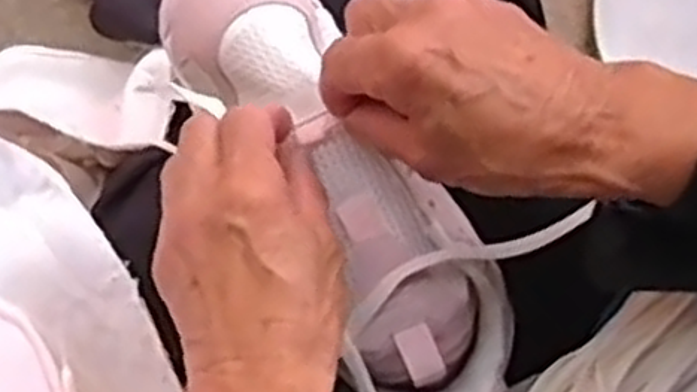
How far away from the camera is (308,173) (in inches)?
16.59

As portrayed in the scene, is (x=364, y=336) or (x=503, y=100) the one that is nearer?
(x=503, y=100)

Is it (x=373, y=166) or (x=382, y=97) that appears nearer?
(x=382, y=97)

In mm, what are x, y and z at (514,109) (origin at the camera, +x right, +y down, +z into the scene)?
(58, -31, 360)

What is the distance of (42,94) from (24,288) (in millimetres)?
295

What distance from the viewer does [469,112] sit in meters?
0.364

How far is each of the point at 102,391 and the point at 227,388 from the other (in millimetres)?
94

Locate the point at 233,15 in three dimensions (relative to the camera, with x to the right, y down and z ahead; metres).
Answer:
(-0.051, -0.080, 0.443)

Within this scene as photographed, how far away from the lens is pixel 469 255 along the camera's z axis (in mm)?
448

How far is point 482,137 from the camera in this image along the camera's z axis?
1.200ft

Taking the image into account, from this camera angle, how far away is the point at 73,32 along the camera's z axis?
845 mm

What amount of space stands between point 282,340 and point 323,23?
0.178 m

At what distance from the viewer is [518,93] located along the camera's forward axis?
1.190 feet

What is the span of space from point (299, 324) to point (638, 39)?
1.966 feet

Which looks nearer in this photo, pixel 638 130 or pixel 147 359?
pixel 638 130

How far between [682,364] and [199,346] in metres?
0.206

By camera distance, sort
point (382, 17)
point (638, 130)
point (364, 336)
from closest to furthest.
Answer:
point (638, 130) < point (382, 17) < point (364, 336)

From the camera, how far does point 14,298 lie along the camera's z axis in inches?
16.90

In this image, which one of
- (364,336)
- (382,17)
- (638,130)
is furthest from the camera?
(364,336)

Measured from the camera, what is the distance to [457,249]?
44.4 centimetres

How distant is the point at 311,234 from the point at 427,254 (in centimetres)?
7.6

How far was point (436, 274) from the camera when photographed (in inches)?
17.49

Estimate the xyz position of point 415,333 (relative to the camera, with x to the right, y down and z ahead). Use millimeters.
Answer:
(29, 59, 441)
